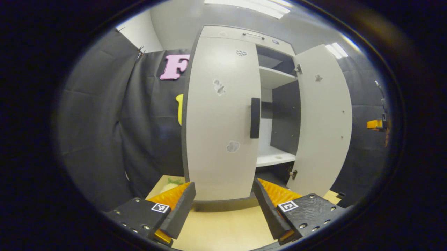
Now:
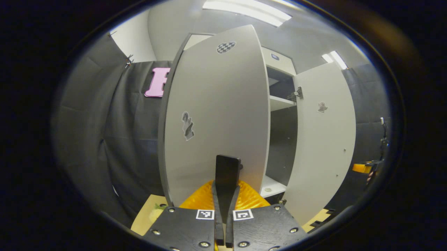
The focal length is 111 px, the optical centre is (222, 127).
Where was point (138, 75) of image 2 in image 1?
[152, 62]
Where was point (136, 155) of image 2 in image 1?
[152, 132]
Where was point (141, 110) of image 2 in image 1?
[157, 91]
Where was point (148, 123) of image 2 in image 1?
[165, 102]
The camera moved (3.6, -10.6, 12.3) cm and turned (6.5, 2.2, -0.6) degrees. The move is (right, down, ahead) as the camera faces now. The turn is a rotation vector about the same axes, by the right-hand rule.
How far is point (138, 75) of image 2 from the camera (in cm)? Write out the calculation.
Match in image 1: (152, 62)
Lens distortion: too large to triangulate
Depth ≈ 66.0 cm
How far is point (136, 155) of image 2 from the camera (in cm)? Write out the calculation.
Match in image 1: (152, 132)
Lens distortion: too large to triangulate
Depth ≈ 60.0 cm
